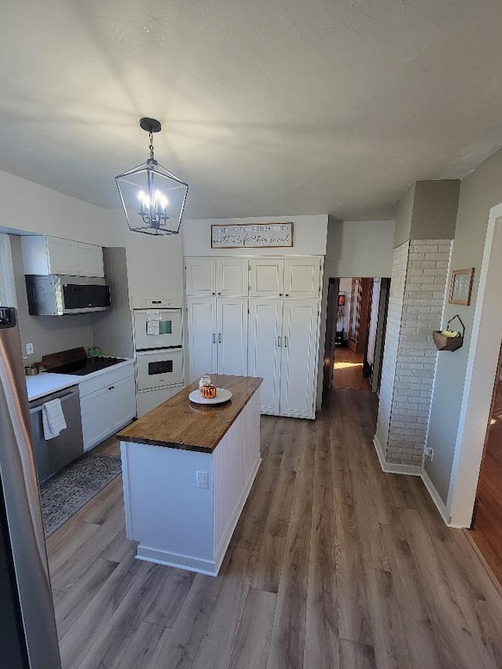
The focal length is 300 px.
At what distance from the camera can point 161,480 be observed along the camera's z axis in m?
1.81

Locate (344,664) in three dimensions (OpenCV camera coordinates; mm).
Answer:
(448, 1570, 1349)

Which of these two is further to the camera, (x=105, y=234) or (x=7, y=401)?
(x=105, y=234)

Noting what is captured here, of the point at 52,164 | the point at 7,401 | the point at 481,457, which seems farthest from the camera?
the point at 52,164

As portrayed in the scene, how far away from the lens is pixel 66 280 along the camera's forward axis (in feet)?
10.5

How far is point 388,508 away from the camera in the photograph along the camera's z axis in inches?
93.7

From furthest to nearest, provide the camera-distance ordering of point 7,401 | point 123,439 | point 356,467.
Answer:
1. point 356,467
2. point 123,439
3. point 7,401

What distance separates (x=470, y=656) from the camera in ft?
4.48

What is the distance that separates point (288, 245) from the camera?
3858mm

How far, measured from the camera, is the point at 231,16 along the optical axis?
1097mm

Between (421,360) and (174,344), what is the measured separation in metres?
3.01

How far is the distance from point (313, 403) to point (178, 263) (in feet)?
8.67

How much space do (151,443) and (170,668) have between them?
102 centimetres

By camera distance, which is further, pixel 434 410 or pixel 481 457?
pixel 434 410

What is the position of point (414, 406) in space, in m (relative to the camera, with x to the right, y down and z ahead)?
(1.56, 0.69, 2.79)

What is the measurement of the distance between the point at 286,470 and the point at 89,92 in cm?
312

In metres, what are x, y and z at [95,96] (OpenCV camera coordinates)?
(-0.77, -1.18, 1.56)

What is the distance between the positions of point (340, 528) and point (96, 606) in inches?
64.2

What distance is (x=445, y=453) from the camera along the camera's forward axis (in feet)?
7.75

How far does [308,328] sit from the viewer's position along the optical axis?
392 centimetres

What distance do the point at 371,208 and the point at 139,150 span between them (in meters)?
2.56

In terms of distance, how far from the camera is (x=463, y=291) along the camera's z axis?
2.26 metres

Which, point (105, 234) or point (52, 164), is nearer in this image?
point (52, 164)
